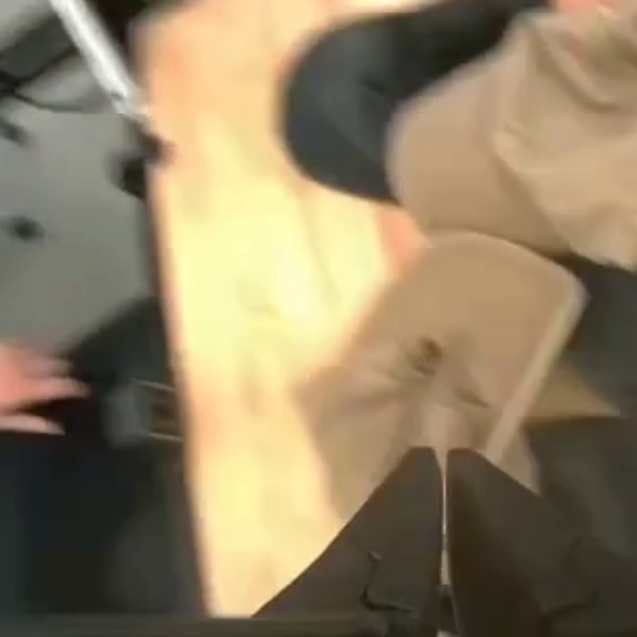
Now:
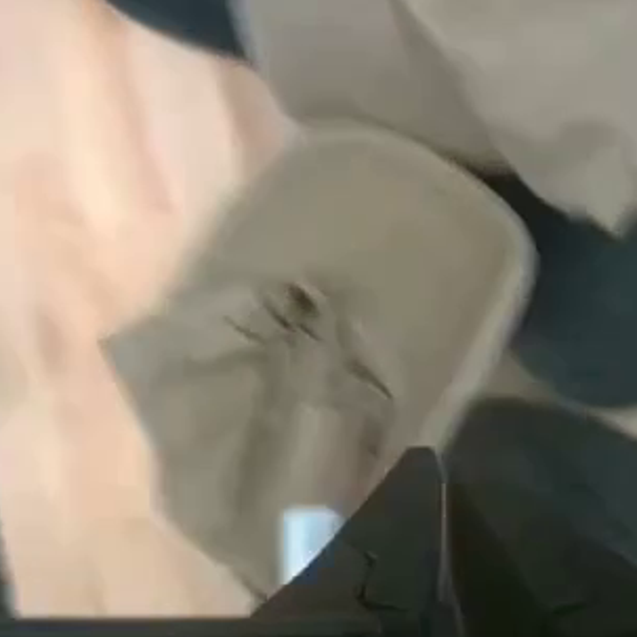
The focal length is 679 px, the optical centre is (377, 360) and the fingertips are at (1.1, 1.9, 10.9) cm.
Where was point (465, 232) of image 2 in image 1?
[534, 288]
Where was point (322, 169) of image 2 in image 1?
[442, 260]
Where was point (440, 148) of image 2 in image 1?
[524, 243]
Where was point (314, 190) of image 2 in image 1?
[439, 275]
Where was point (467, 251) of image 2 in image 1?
[535, 300]
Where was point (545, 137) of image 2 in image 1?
[582, 218]
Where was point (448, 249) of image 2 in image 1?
[524, 301]
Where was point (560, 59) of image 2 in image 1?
[586, 170]
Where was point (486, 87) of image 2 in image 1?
[544, 192]
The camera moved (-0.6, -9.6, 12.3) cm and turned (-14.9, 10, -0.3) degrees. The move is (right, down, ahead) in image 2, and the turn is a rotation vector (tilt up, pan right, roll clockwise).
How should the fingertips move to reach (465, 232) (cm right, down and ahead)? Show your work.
Same point in image 1: (534, 288)
Lens distortion: small
Without the rotation = (534, 288) rotated by (14.9, -10, 0.3) degrees = (419, 105)
Disparity in y = 105 - 232 = -127 px
Pixels from centre = 105 - 360 = -255 px
Depth = (focal length · move down - pixels from centre · move ahead) / disparity = (679 · (-9.6) - (-255) · 12.3) / (-127) = (-6518.4 - (-3136.5)) / (-127) = -3381.9 / (-127) = 26.6 cm
Right of the camera = (x - centre x) · depth / focal length = (465 - 377) · 26.6 / 679 = 3.4 cm
Down from the camera = (y - centre y) · depth / focal length = (232 - 360) · 26.6 / 679 = -5.0 cm
From the fingertips = (right, down, depth) - fingertips = (3.4, -5.0, 26.6) - (1.1, 1.9, 10.9) = (2.3, -6.9, 15.7) cm
Would closing now pinch that exact spot? no
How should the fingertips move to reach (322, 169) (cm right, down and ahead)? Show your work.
Same point in image 1: (442, 260)
Lens distortion: small
Without the rotation = (442, 260) rotated by (14.9, -10, 0.3) degrees = (324, 68)
Disparity in y = 68 - 169 = -101 px
Pixels from centre = 68 - 360 = -292 px
Depth = (focal length · move down - pixels from centre · move ahead) / disparity = (679 · (-9.6) - (-292) · 12.3) / (-101) = (-6518.4 - (-3591.6)) / (-101) = -2926.8 / (-101) = 29.0 cm
Right of the camera = (x - centre x) · depth / focal length = (322 - 377) · 29.0 / 679 = -2.3 cm
Down from the camera = (y - centre y) · depth / focal length = (169 - 360) · 29.0 / 679 = -8.2 cm
From the fingertips = (right, down, depth) - fingertips = (-2.3, -8.2, 29.0) - (1.1, 1.9, 10.9) = (-3.4, -10.1, 18.1) cm
Would closing now pinch that exact spot? no
